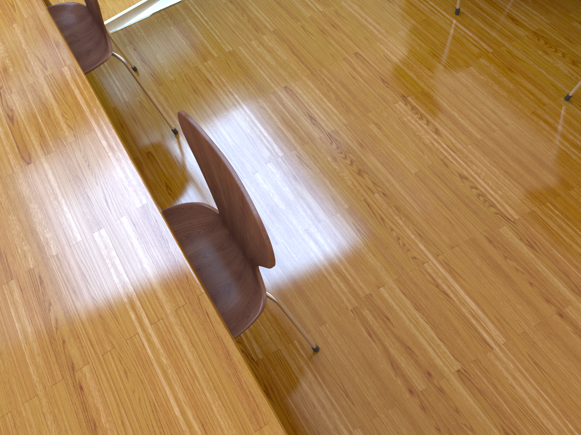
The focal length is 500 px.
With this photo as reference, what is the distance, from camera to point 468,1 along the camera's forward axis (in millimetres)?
2023

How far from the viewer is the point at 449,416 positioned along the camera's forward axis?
4.30 feet

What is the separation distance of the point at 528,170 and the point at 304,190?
725 mm

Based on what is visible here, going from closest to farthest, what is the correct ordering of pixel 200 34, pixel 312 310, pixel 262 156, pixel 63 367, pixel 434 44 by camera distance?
1. pixel 63 367
2. pixel 312 310
3. pixel 262 156
4. pixel 434 44
5. pixel 200 34

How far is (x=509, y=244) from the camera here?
151cm

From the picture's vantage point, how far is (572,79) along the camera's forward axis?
177 cm

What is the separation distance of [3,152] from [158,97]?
922 mm

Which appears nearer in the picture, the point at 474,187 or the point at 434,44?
the point at 474,187

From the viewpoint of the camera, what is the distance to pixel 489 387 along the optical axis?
4.37 feet

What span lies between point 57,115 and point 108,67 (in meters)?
1.04

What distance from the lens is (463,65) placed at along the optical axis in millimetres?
1868

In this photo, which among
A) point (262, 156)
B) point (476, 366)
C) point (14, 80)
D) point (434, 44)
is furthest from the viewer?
point (434, 44)

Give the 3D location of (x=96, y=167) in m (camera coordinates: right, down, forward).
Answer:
(-0.42, -0.11, 1.08)

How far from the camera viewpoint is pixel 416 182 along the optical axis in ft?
5.44

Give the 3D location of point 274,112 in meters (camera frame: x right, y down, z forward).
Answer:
(-0.06, -0.39, 1.88)

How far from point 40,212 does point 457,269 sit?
3.69ft

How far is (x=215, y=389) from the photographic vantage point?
2.71 feet

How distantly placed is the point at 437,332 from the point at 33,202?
42.6 inches

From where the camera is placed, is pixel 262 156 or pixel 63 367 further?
pixel 262 156

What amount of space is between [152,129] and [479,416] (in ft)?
4.80

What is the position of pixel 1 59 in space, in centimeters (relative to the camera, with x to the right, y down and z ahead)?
(-74, -41, 130)

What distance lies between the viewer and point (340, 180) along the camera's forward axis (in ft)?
5.57

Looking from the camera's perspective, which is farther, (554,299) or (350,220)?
(350,220)
